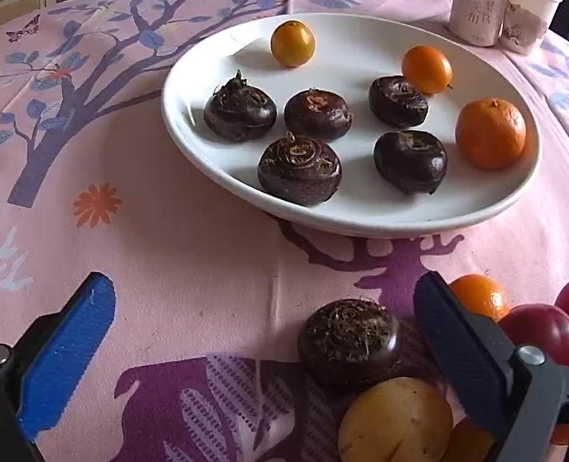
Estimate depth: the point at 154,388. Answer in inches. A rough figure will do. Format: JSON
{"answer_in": 6}

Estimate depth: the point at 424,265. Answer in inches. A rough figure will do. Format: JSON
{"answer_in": 7}

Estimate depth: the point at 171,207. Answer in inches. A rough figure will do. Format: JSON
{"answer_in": 8}

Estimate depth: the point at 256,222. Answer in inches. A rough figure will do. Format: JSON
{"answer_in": 8}

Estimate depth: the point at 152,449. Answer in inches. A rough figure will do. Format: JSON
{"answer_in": 5}

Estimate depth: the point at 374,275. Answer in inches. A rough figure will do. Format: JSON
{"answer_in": 7}

